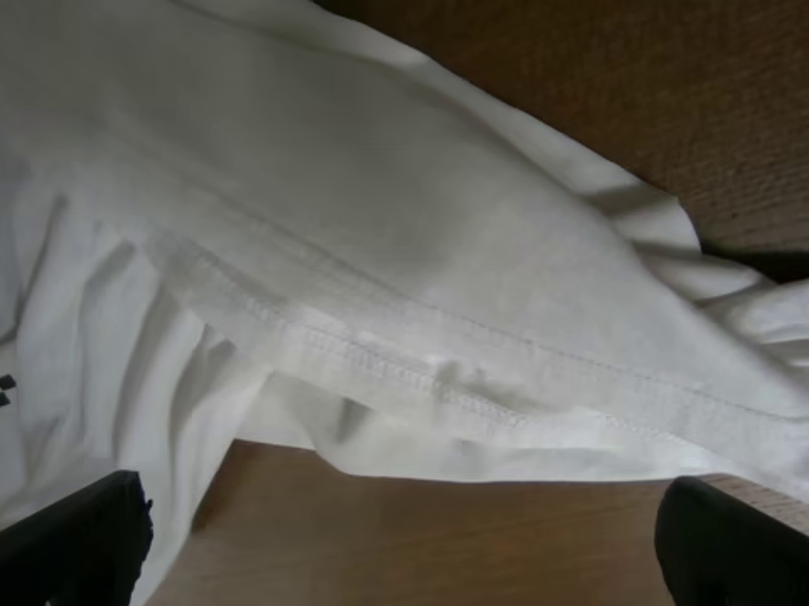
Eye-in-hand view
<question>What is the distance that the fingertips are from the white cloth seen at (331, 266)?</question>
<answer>9.6 cm</answer>
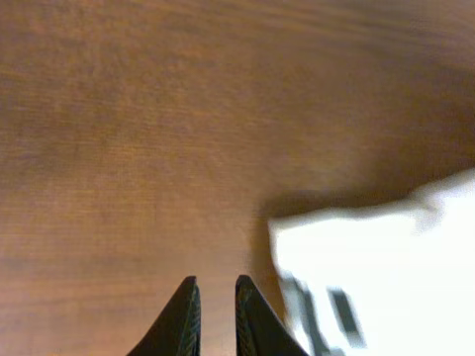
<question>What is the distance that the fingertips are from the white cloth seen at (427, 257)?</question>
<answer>16.1 cm</answer>
